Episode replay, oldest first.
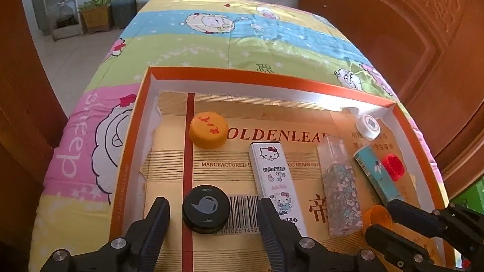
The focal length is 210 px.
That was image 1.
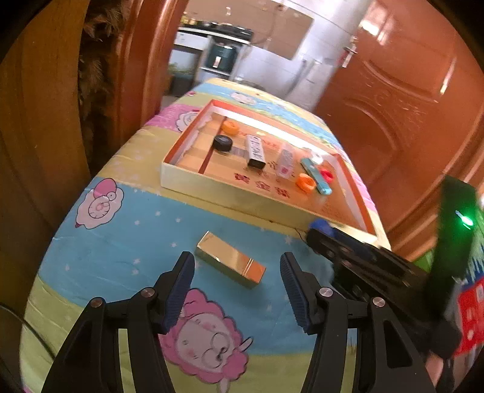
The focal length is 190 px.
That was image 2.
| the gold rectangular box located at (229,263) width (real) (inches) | 0.9 |
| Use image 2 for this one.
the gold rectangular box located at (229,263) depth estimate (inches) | 5.8 |
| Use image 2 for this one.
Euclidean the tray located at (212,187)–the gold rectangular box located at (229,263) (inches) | 3.0 |
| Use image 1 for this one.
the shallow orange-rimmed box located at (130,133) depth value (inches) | 5.0 |
